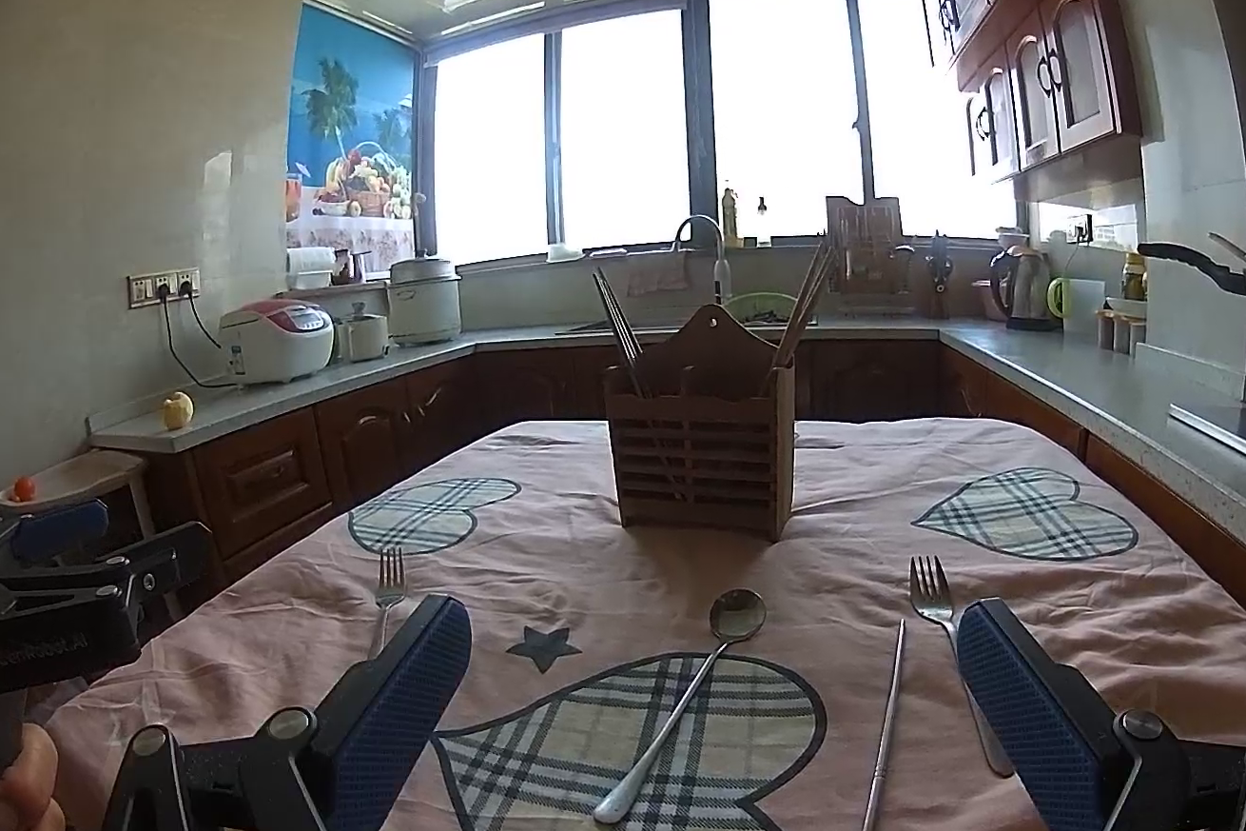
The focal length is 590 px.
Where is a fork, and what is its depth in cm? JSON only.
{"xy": [927, 585], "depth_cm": 36.8}
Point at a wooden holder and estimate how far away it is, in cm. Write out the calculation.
Position in the image: (706, 452)
Edges: (698, 525), (701, 308)
Apparent size = sqrt((701 - 698)**2 + (525 - 308)**2) = 217 px
Actual size ~ 18.8 cm
Depth = focal length * actual size / apparent size = 590 * 18.8 / 217 = 51.1 cm
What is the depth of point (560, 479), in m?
0.622
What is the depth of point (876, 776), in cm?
21.8
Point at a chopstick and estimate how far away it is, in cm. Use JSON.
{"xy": [875, 792], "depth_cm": 20.9}
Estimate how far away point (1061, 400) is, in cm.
69.9
